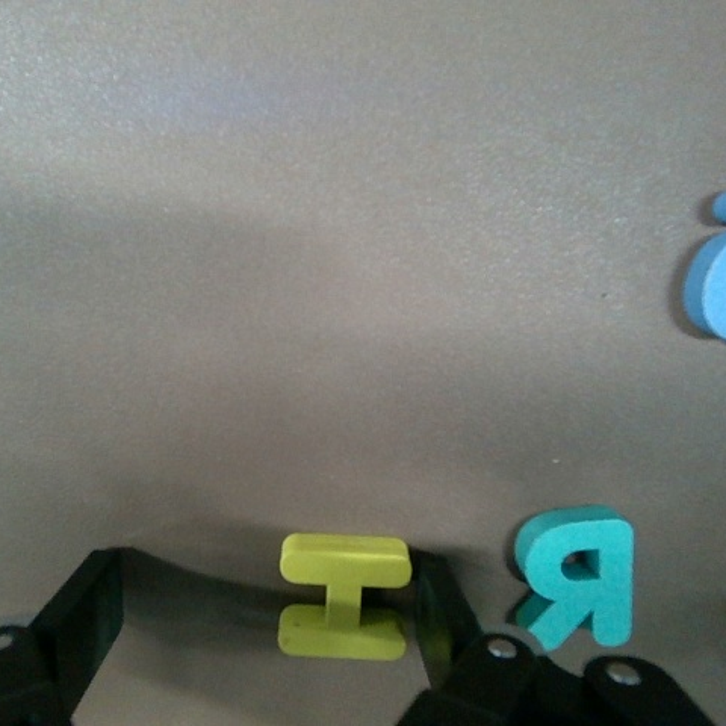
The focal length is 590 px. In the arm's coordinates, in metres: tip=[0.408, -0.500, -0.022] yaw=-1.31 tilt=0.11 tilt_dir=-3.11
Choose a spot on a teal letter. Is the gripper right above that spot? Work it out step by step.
Teal letter: at (575, 552)
Going straight down, the gripper lands at: (268, 591)
Gap right in the picture ≈ 0.077 m
Gap up in the picture ≈ 0.019 m
Picture right, in the arm's axes = (cos(yaw), sin(yaw)) = (cos(-1.31), sin(-1.31)) = (0.258, -0.966)
Picture up, in the arm's axes = (-sin(yaw), cos(yaw)) = (0.966, 0.258)
Move = gap right × picture right + gap up × picture up = 0.077 × (0.258, -0.966) + 0.019 × (0.966, 0.258) = (0.038, -0.069) m
New position = tip + move = (0.408, -0.500) + (0.038, -0.069) = (0.446, -0.569) m
Length of the move = √(0.038² + (-0.069)²) = 0.079 m
Lined up (within 0.02 m)? 0.079 ≥ 0.02, so no
